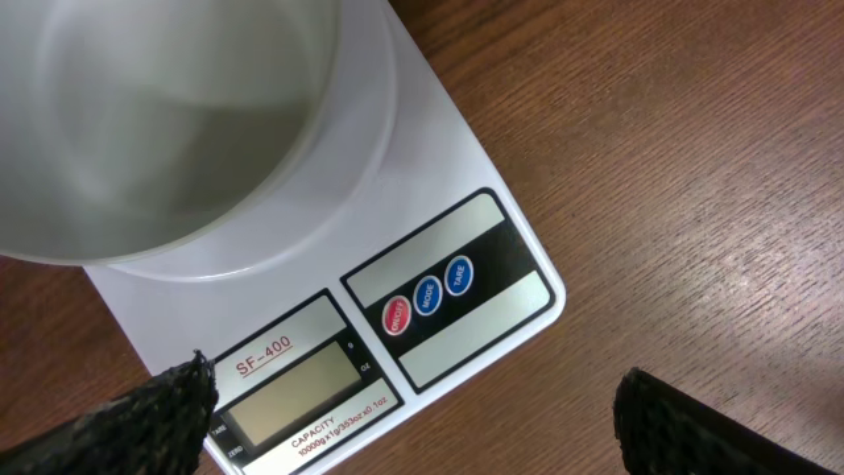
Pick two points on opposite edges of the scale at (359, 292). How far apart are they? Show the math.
Real size ≈ 15.2 cm
Opposite edges: (145, 362), (478, 143)
Size in pixels = √((478 - 145)² + (362 - 143)²) = 399 px
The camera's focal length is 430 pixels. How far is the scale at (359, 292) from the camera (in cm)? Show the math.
Distance = focal length · real size / size in pixels = 430 · 15.2 / 399 = 16.4 cm
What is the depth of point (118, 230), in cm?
12.0
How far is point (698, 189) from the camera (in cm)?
19.2
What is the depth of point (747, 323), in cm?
19.1
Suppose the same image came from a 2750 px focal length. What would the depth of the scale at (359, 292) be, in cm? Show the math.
Distance = focal length · real size / size in pixels = 2750 · 15.2 / 399 = 104.8 cm
